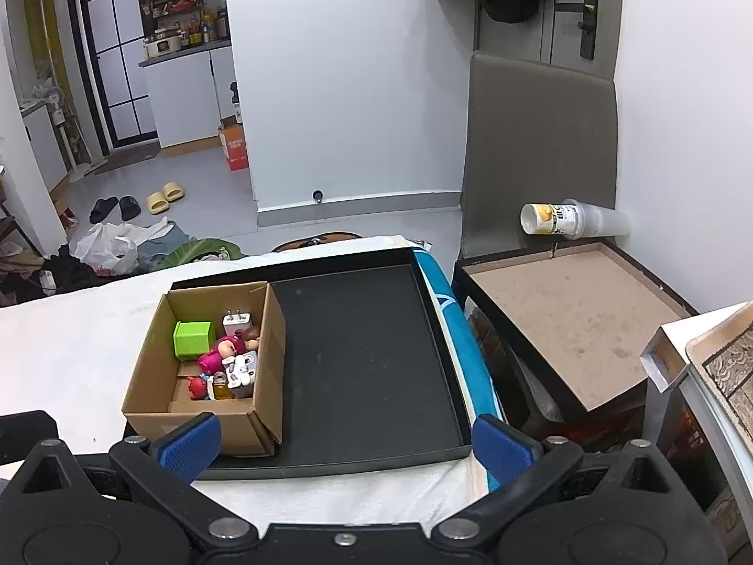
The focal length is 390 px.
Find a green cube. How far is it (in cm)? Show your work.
Location: (193, 337)
Edges: (194, 322), (194, 358)
Span in the image = 358 - 322 = 36 px
Physical span ≈ 4.8 cm
Distance = focal length · physical span / span in the image = 390 · 4.8 / 36 = 52.0 cm
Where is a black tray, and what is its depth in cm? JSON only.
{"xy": [373, 398], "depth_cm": 47.3}
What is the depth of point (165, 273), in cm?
68.9
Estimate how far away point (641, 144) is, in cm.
59.3
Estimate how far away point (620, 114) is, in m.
0.62
